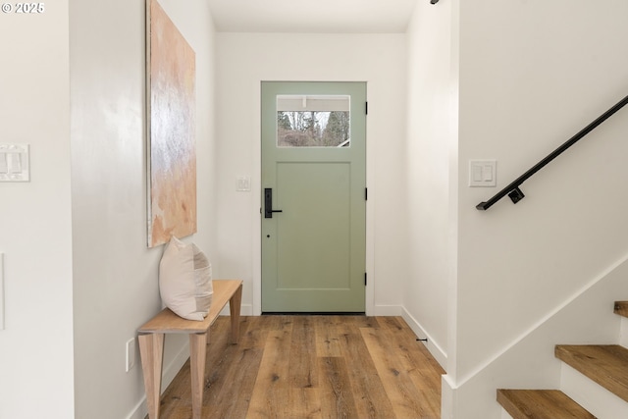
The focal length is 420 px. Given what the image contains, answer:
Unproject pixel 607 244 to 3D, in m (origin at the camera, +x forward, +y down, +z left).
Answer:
(1.81, 0.15, -1.28)

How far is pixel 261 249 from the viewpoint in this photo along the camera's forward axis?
3770 millimetres

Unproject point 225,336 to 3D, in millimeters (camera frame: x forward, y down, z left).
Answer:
(3199, 976, 684)

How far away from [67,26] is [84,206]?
59cm

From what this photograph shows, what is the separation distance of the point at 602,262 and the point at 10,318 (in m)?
2.29

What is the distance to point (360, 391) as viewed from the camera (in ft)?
7.51

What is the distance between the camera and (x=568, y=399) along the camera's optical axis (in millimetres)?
1711

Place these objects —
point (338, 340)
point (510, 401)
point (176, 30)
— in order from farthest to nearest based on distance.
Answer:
point (338, 340) > point (176, 30) > point (510, 401)

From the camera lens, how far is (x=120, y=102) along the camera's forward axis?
176 centimetres

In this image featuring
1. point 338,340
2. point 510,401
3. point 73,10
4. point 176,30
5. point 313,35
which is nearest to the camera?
point 73,10

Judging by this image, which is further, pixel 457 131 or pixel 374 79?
pixel 374 79

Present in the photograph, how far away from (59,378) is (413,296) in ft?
8.60

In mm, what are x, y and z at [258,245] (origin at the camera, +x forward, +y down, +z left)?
(3752, 328, 501)

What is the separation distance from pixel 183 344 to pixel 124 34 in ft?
6.18

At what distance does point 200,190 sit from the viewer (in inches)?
125

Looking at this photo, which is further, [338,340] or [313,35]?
[313,35]

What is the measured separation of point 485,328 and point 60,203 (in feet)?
5.72

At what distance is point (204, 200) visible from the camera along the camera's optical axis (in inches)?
130

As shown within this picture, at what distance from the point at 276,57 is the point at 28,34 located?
8.49ft

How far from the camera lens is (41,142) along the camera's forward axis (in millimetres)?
1346

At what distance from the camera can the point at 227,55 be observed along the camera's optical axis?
3721 millimetres

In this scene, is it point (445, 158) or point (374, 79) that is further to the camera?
point (374, 79)

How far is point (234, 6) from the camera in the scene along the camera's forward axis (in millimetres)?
3393
